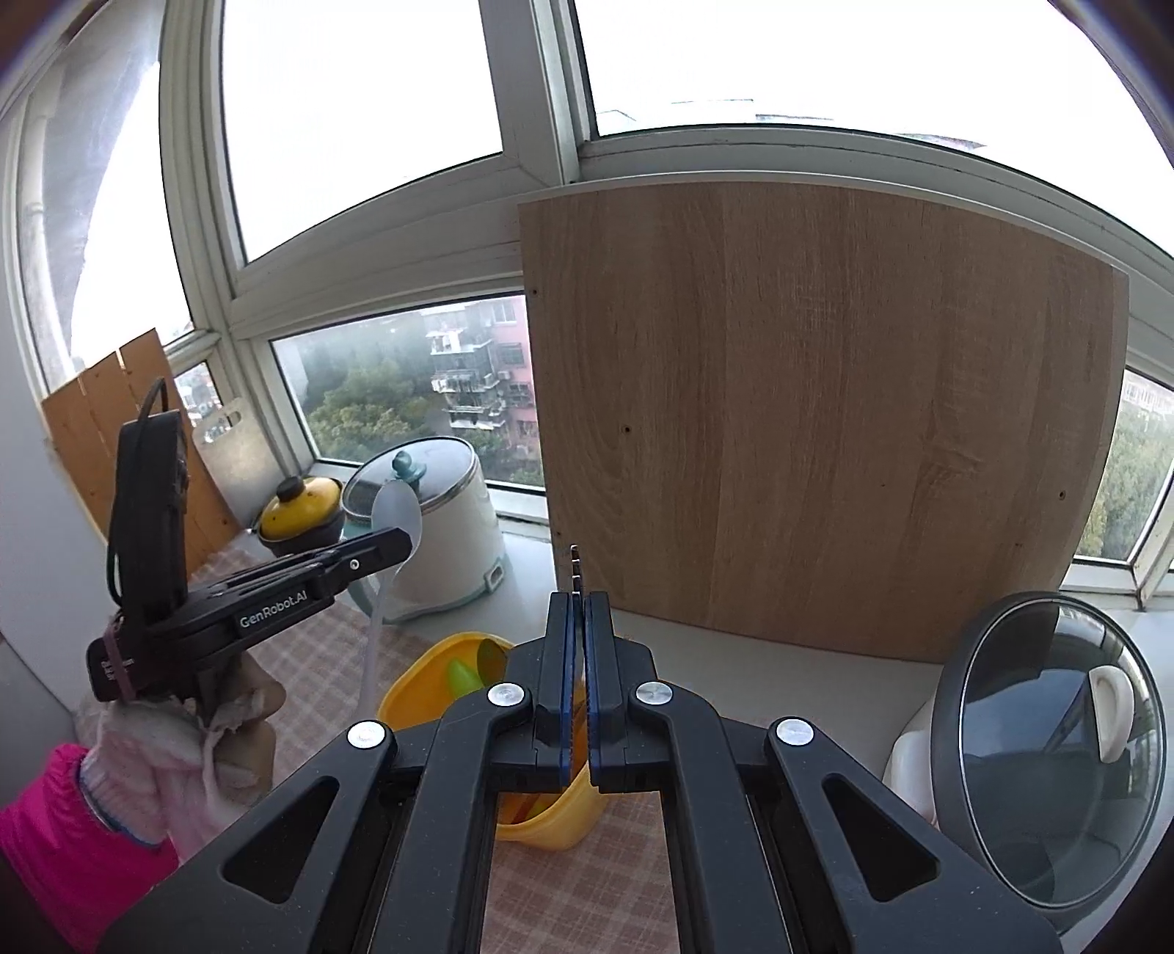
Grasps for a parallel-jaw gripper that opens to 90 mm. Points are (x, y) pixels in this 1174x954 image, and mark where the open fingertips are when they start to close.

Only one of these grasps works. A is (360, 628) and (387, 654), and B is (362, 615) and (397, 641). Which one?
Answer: B

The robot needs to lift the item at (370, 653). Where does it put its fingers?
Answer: [[349, 608], [400, 638]]

